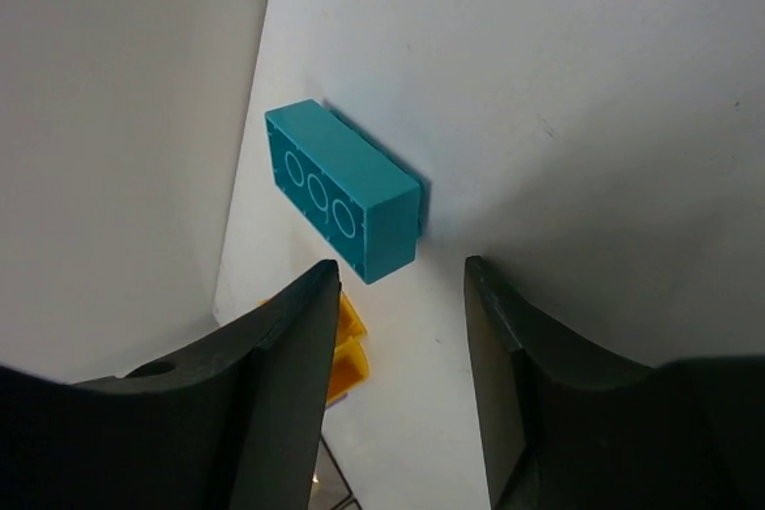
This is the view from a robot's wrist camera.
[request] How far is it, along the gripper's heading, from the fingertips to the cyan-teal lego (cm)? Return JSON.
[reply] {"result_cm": 1.3}
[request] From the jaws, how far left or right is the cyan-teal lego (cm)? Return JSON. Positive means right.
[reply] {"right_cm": -1.3}
